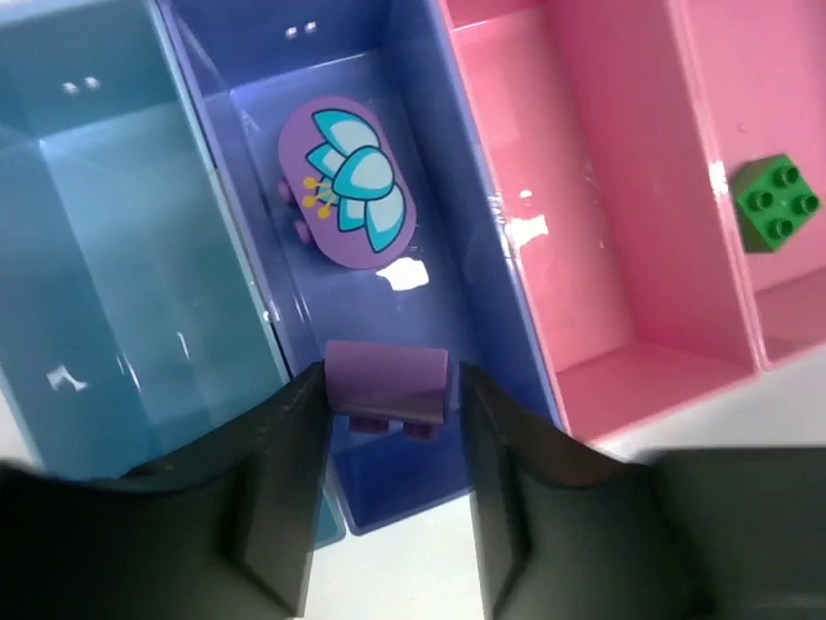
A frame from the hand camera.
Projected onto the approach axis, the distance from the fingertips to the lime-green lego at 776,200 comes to 9.8 centimeters.
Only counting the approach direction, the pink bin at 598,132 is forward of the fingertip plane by 11.4 centimeters.
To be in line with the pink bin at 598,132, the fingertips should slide 8.5 centimeters to the right.
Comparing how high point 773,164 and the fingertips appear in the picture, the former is higher.
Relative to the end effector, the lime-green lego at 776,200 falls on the right.
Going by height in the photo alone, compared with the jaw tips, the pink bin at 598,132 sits higher.
